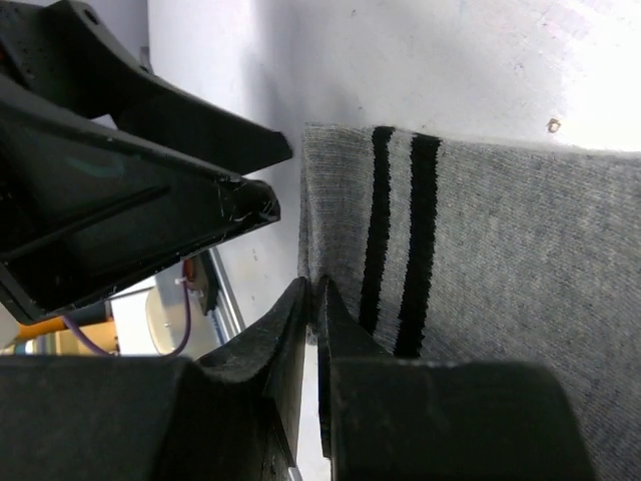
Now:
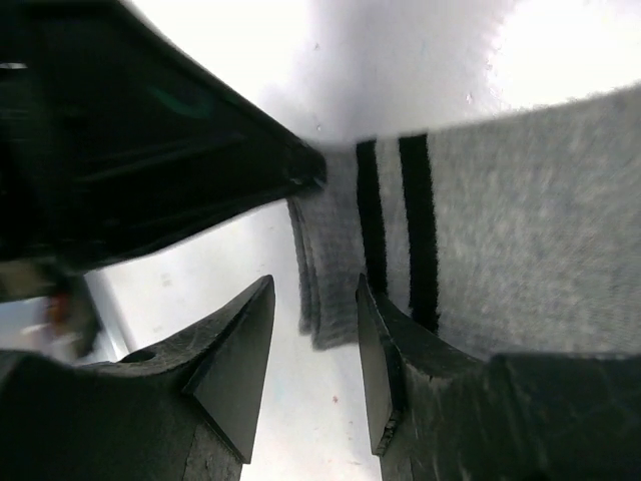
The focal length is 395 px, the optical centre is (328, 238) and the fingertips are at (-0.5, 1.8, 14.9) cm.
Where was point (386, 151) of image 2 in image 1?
[398, 153]
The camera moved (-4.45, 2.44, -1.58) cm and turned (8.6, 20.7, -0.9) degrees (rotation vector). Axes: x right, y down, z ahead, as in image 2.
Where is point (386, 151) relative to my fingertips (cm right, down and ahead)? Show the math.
Match in image 1: (398, 153)
Lens distortion: small
Without the rotation = (398, 153) rotated by (-8.6, -20.7, 0.9) degrees = (254, 214)
Parallax in x = 254 - 386 = -132 px
Pixels from centre = 254 - 328 = -74 px
Depth = (focal length × move right - pixels from centre × move ahead) / parallax = (395 × (-4.45) - (-74) × (-1.58)) / (-132) = (-1757.75 - 116.92) / (-132) = -1874.67 / (-132) = 14.2 cm
Right of the camera = (x - centre x) × depth / focal length = (386 - 328) × 14.2 / 395 = 2.1 cm
Down from the camera = (y - centre y) × depth / focal length = (151 - 238) × 14.2 / 395 = -3.1 cm
From the fingertips = (right, down, depth) - fingertips = (2.1, -3.1, 14.2) - (-0.5, 1.8, 14.9) = (2.6, -4.9, -0.7) cm
Between the fingers? no
